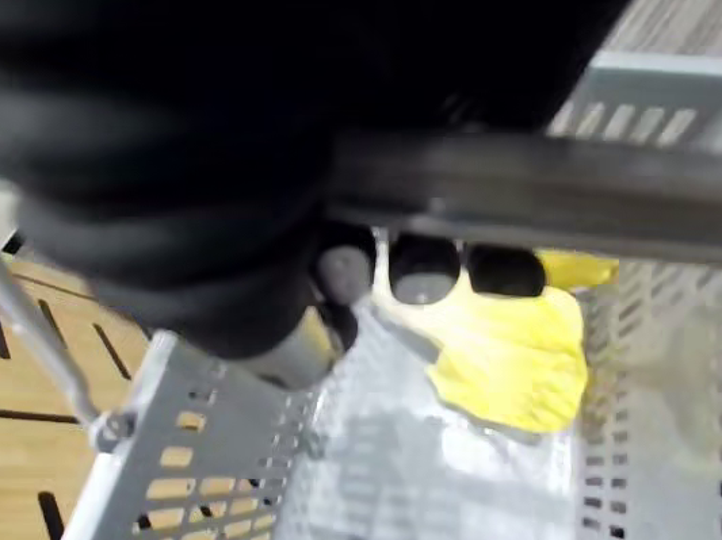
From where this photo was taken, how far away is the handle at [564, 195]? Reply in plain English. -> 63 millimeters or so.
I'd like to know the distance between the spot at pixel [608, 386] and the handle at [564, 195]. Reply in plain English. -> Roughly 255 millimeters.
Which lies at the greater depth: the spot at pixel [488, 432] or the spot at pixel [608, 386]? Reply in plain English. -> My answer is the spot at pixel [488, 432].
Please estimate how far the spot at pixel [470, 122] lies from the spot at pixel [625, 386]. Reply in plain English. -> ~245 millimeters
is the spot at pixel [625, 386] behind the spot at pixel [365, 456] depth-wise
Return a boolean. -> False
From the camera's point of view, is the spot at pixel [218, 535] or the spot at pixel [458, 114] farther away? Reply in plain English. -> Probably the spot at pixel [218, 535].
distance camera the spot at pixel [470, 122]
Reply in plain English. -> The spot at pixel [470, 122] sits about 69 millimeters away.
